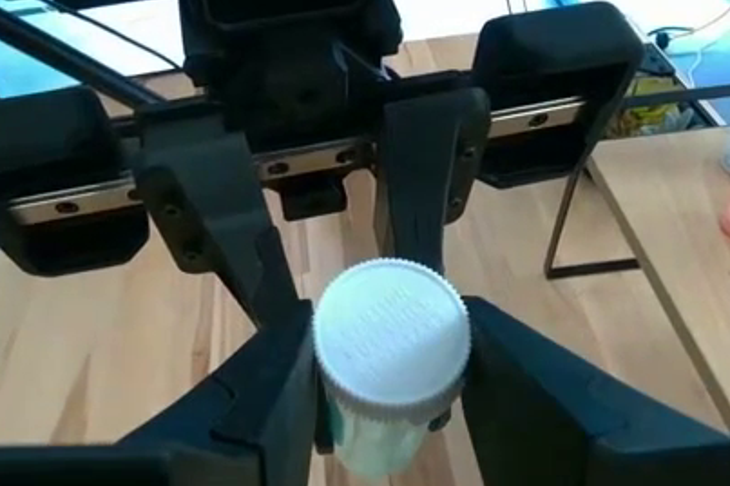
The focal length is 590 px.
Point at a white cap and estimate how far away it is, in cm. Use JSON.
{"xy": [390, 320], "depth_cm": 9.7}
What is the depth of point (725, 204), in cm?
35.3
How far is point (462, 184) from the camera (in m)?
0.161
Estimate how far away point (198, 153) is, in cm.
14.5
